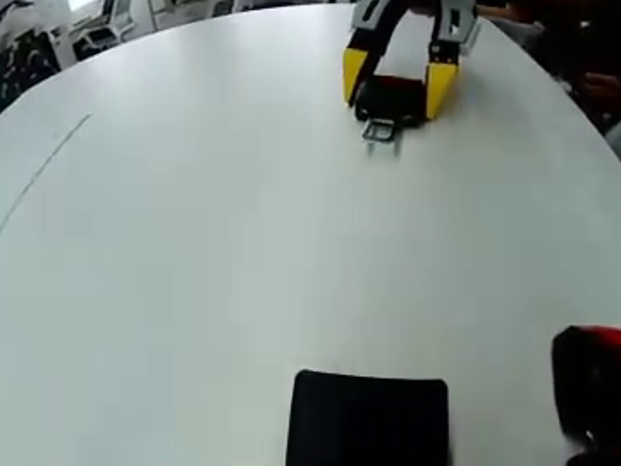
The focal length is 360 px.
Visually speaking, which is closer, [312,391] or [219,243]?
[312,391]

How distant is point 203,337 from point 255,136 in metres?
0.163

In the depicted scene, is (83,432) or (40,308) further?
(40,308)

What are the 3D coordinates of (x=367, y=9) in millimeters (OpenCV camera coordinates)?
(40, -197, 270)

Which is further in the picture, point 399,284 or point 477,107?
point 477,107

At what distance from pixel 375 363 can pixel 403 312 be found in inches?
1.12

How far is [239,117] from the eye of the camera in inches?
11.51

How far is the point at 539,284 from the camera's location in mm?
162

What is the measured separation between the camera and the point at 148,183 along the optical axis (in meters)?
0.246

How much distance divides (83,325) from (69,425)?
2.19 inches

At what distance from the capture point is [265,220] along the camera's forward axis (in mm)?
204

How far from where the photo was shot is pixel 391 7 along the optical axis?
0.267 m

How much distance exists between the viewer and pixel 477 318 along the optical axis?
0.152 meters

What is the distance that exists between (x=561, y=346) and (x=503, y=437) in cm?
4.9

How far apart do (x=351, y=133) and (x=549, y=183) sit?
14.6cm

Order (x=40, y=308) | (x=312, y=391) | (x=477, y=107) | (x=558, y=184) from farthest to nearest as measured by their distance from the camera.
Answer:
1. (x=477, y=107)
2. (x=558, y=184)
3. (x=40, y=308)
4. (x=312, y=391)

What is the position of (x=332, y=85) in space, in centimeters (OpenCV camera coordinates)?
(1.7, -14.1, 32.4)

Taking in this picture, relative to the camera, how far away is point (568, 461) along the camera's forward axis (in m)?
0.091

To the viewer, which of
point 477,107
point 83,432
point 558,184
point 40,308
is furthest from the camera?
point 477,107

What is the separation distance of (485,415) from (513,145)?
21.1 centimetres

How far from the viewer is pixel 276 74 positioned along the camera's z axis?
0.357m

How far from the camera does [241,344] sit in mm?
154

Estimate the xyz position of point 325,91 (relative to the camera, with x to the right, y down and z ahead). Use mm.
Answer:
(11, -129, 313)
